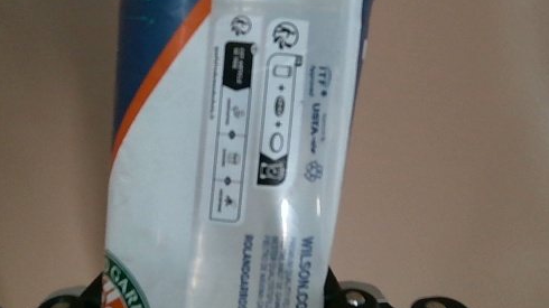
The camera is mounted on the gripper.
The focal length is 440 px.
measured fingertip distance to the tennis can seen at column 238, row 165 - 8 cm
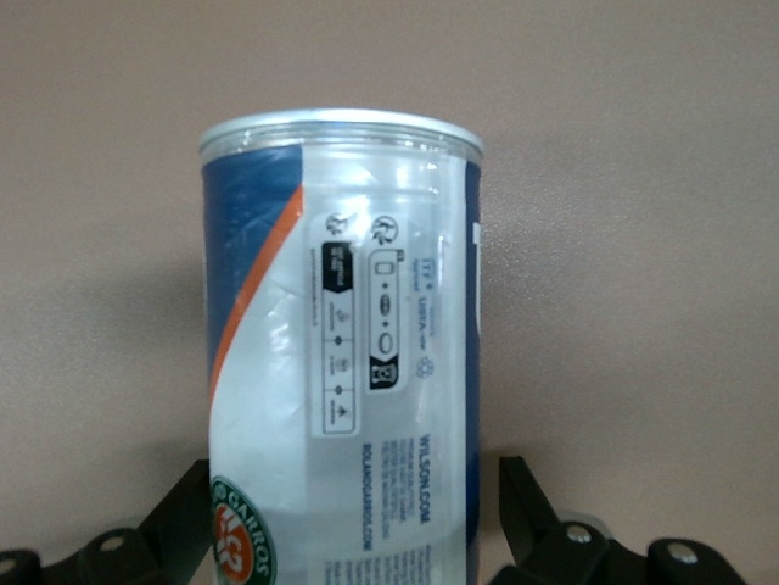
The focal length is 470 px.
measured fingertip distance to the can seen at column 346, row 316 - 8 cm
